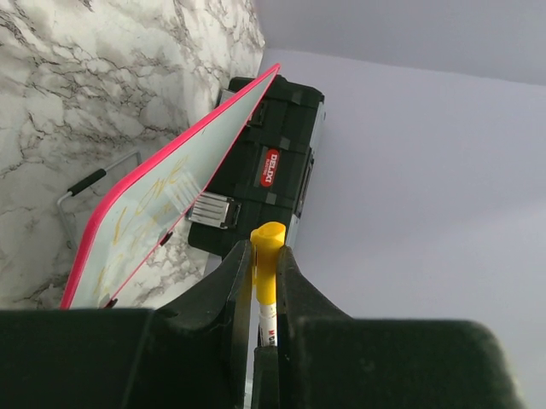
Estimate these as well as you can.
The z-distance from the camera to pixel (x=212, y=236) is 27.6 inches.
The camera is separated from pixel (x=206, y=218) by 26.9 inches.
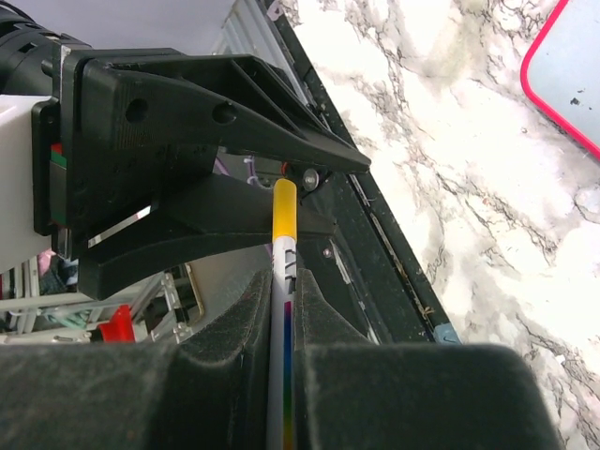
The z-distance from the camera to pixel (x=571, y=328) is 11.5 inches.
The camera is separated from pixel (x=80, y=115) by 4.2 inches.
